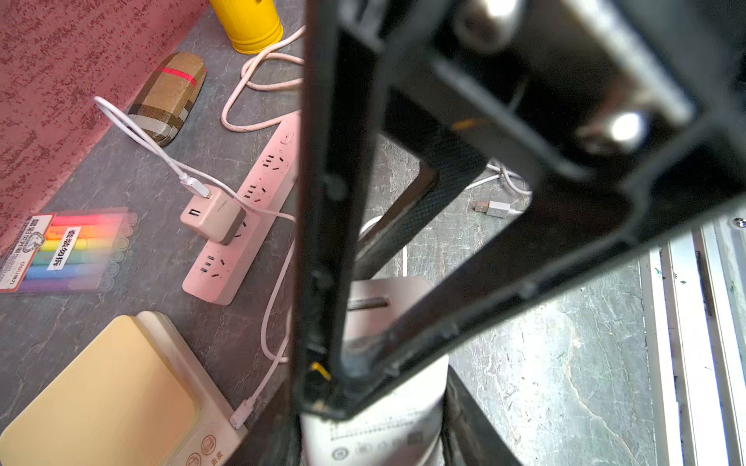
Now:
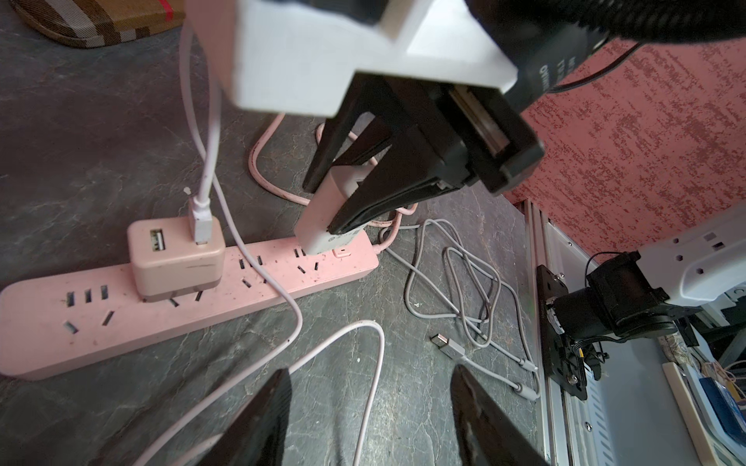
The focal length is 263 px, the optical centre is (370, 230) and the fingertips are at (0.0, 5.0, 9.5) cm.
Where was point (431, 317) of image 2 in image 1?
[471, 188]
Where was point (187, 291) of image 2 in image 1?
[236, 226]
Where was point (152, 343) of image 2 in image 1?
[252, 259]
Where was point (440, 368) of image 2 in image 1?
[490, 230]
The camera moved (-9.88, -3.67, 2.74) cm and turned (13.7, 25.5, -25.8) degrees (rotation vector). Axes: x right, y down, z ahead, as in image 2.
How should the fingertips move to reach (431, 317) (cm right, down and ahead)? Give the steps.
Same point in image 1: (471, 188)
Lens distortion: small
Corrected for the turn = (471, 188) rotated by (-13.7, -25.5, 25.8) degrees = (346, 271)
Shift in x = 346 - 431 = -85 px
Pixels from centre = 346 - 370 = -24 px
Depth = (focal length * move right - pixels from centre * move ahead) / shift = (263 * (-9.88) - (-24) * 2.74) / (-85) = (-2598.44 - (-65.76)) / (-85) = -2532.68 / (-85) = 29.8 cm
Right of the camera ~ 7.0 cm
Down from the camera ~ 9.2 cm
From the fingertips = (right, down, depth) - fingertips = (7.0, 9.2, 29.8) - (0.0, 5.0, 9.5) = (7.0, 4.2, 20.3) cm
Between the fingers? no
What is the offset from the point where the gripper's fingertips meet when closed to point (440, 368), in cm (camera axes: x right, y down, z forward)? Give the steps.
Same point in image 1: (490, 230)
Lens distortion: small
Corrected for the turn = (490, 230) rotated by (-13.7, -25.5, 25.8) degrees = (346, 315)
Shift in x = 346 - 440 = -94 px
Pixels from centre = 346 - 370 = -24 px
Depth = (focal length * move right - pixels from centre * move ahead) / shift = (263 * (-9.88) - (-24) * 2.74) / (-94) = (-2598.44 - (-65.76)) / (-94) = -2532.68 / (-94) = 26.9 cm
Right of the camera ~ 7.2 cm
Down from the camera ~ 13.2 cm
From the fingertips = (right, down, depth) - fingertips = (7.2, 13.2, 26.9) - (0.0, 5.0, 9.5) = (7.2, 8.2, 17.4) cm
Between the fingers? no
